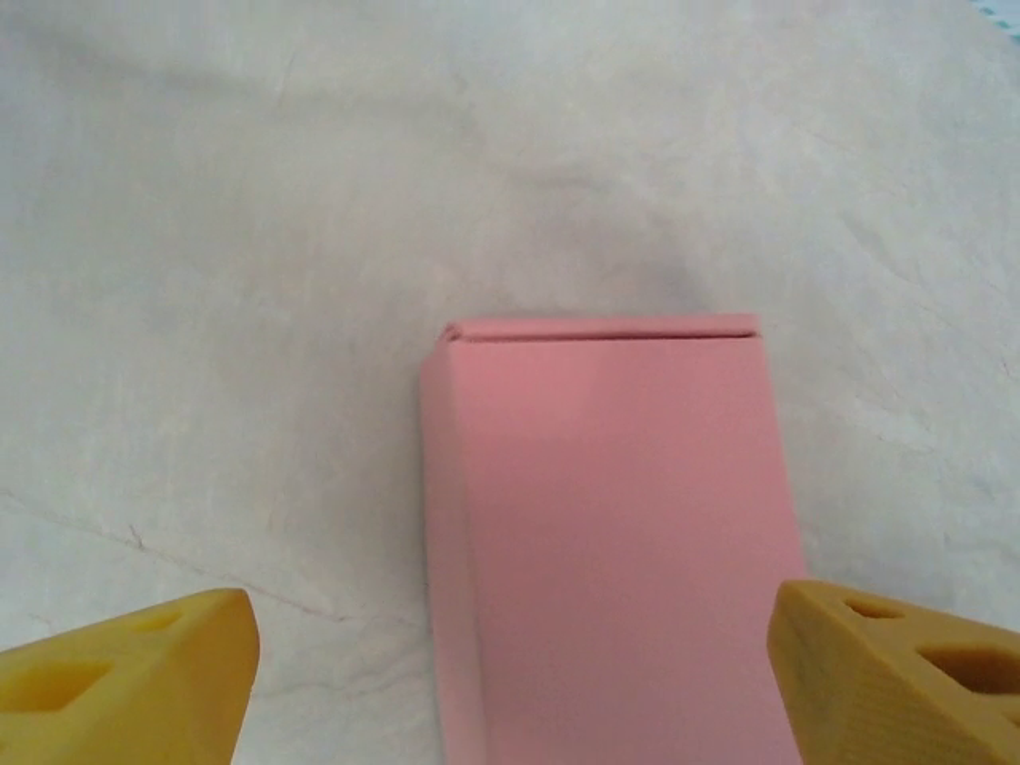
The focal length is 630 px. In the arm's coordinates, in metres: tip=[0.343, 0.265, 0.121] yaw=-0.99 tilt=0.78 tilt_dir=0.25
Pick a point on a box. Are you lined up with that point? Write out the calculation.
Box: pixel (614, 544)
Going straight down, the gripper lands at: (402, 590)
Error right in the image ~ 0.047 m
Error up in the image ~ 0.013 m
Image right, in the arm's axes = (cos(yaw), sin(yaw)) = (cos(-0.99), sin(-0.99)) = (0.549, -0.836)
Image up, in the arm's axes = (-sin(yaw), cos(yaw)) = (0.836, 0.549)
Move = error right * image right + error up * image up = 0.047 * (0.549, -0.836) + 0.013 * (0.836, 0.549) = (0.037, -0.032) m
Target = tip + move = (0.343, 0.265) + (0.037, -0.032) = (0.380, 0.233) m
Length of the move = sqrt(0.037**2 + (-0.032)**2) = 0.049 m
Lined up (within 0.02 m)? 0.049 >= 0.02, so no
